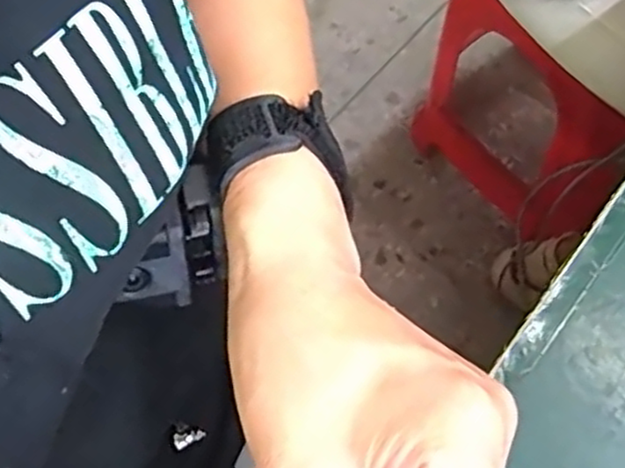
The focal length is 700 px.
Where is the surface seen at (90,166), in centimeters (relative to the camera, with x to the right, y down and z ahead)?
(-5.9, -1.9, 20.1)

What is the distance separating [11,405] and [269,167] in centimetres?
10.3

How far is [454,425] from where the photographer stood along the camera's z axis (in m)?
0.179

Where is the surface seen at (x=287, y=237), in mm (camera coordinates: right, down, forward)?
(-7, 0, 233)

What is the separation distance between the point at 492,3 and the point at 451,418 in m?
0.640

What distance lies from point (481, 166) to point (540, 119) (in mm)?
199

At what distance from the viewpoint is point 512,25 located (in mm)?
707

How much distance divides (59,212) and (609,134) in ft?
2.251

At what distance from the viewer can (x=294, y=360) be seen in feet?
0.661

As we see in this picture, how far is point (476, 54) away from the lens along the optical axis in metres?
1.207

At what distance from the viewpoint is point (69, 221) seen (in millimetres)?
202

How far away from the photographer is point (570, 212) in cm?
87.0

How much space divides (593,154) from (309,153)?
623 millimetres

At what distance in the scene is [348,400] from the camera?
193 mm

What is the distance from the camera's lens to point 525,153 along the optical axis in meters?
1.109

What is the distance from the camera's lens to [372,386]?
0.191m

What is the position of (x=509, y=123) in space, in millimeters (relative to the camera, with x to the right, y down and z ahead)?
(332, -186, 1127)

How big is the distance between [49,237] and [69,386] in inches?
2.39
